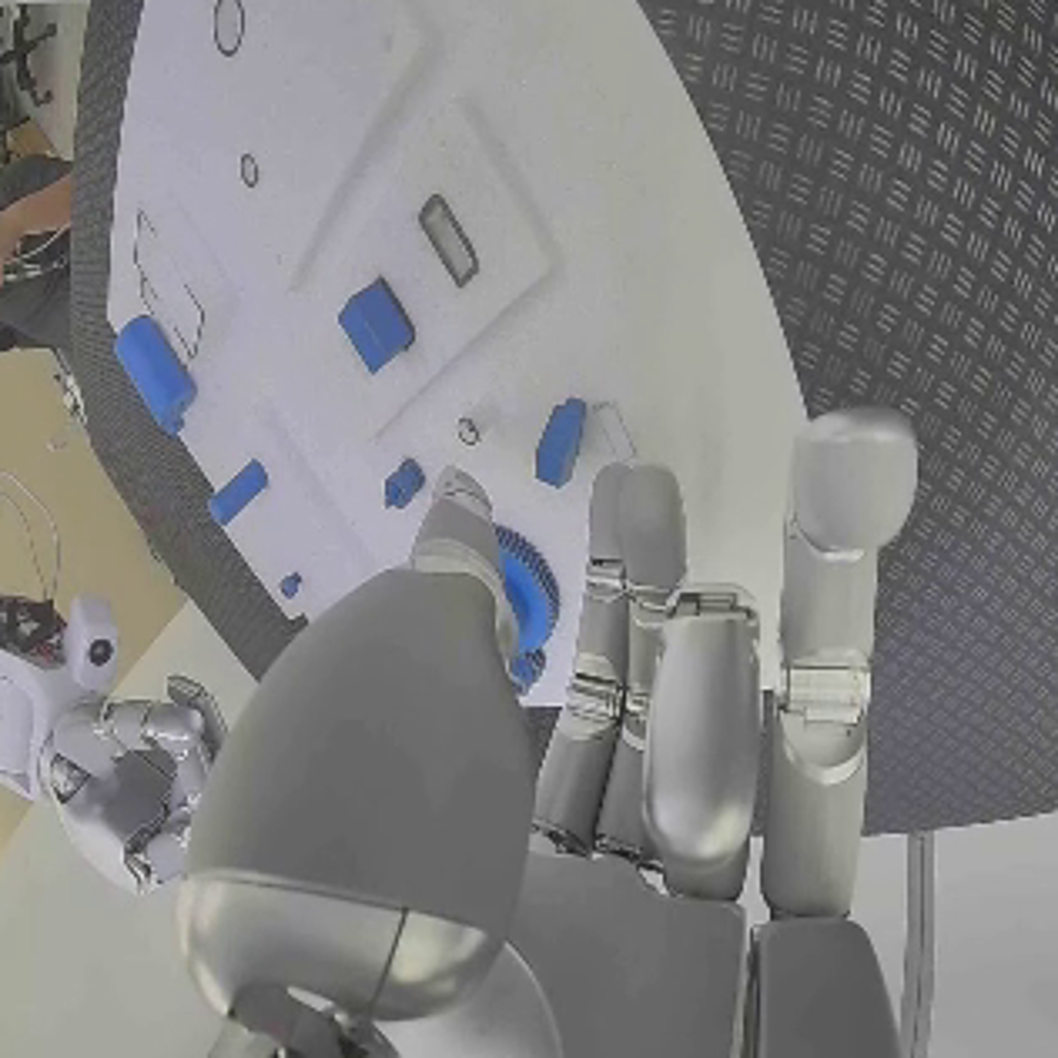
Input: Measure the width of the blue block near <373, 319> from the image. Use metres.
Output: 0.020 m.
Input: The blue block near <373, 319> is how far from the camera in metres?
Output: 0.140 m.
